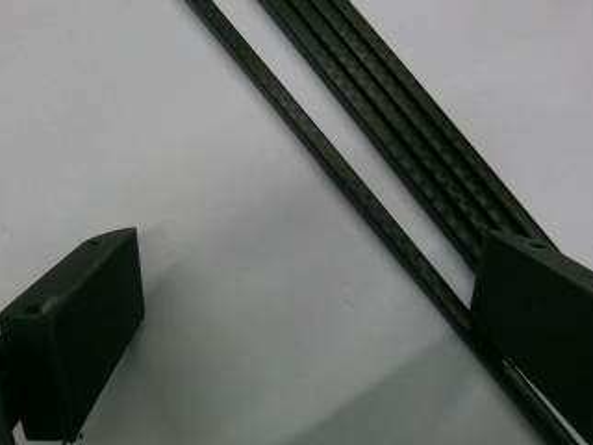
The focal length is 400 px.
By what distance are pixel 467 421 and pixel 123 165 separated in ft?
0.371

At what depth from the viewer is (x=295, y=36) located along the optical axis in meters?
0.131

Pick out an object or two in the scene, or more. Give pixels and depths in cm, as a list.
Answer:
- single black rod (343, 177): 11.6 cm

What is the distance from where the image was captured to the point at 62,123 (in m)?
0.119

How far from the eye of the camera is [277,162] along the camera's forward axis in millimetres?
118

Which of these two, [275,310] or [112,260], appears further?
[275,310]

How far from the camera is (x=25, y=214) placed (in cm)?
10.8

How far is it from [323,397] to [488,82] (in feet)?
0.359

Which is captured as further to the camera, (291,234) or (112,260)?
(291,234)

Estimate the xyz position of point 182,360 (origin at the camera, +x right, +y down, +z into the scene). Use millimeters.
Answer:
(-28, 34, 98)

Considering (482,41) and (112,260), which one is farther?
(482,41)

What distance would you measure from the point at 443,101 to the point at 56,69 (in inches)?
4.91

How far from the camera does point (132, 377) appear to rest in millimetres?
96

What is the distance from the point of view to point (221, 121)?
12.2cm

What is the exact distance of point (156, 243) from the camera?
108 millimetres

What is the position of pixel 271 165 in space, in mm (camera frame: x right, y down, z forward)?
(-7, -17, 118)

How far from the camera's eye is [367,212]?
113 millimetres

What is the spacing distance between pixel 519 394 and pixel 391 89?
0.292 ft
